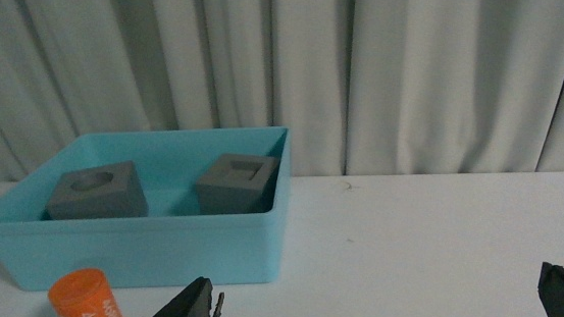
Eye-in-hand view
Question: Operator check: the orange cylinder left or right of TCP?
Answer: Aligning the TCP with the orange cylinder requires a shift to the left.

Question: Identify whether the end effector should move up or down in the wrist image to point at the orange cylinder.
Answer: For pointing at the orange cylinder, the required shift in the wrist image is down.

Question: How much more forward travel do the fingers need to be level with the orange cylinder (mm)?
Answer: The forward offset of the orange cylinder from the gripper's fingertips along the tool axis is 177 mm.

